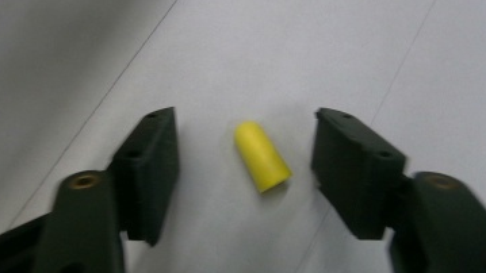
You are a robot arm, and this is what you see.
30 millimeters of clearance, enough for the small yellow plug? Answer yes or no.
=> yes
I want to know how far the small yellow plug is from the camera. Give it in mm. A rough figure will do. Tell me briefly.
=> The small yellow plug has a depth from the camera of 97 millimeters.
How much length does the small yellow plug have (mm)? A rough figure will do. Tell me briefly.
=> The object referred to as the small yellow plug is roughly 24 millimeters long.
